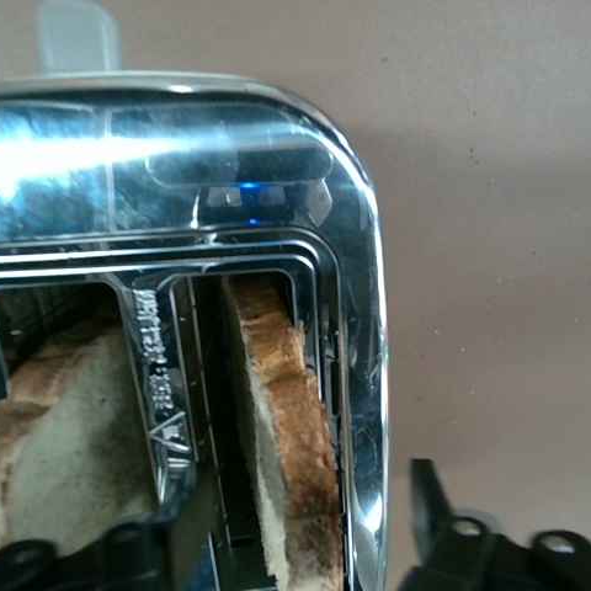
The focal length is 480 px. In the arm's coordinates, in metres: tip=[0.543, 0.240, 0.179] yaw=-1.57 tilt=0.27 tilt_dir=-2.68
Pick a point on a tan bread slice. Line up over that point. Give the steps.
Tan bread slice: pixel (285, 440)
Spot straight below the gripper: (312, 481)
Offset right in the image ≈ -0.008 m
Offset up in the image ≈ 0.032 m
Image right, in the arm's axes = (cos(yaw), sin(yaw)) = (cos(-1.57), sin(-1.57)) = (0.001, -1.000)
Image up, in the arm's axes = (-sin(yaw), cos(yaw)) = (1.000, 0.001)
Move = offset right × image right + offset up × image up = -0.008 × (0.001, -1.000) + 0.032 × (1.000, 0.001) = (0.032, 0.008) m
Target = tip + move = (0.543, 0.240) + (0.032, 0.008) = (0.575, 0.248) m
Distance to move = √(0.032² + 0.008²) = 0.033 m
Lined up already (within 0.02 m)? 0.033 ≥ 0.02, so no
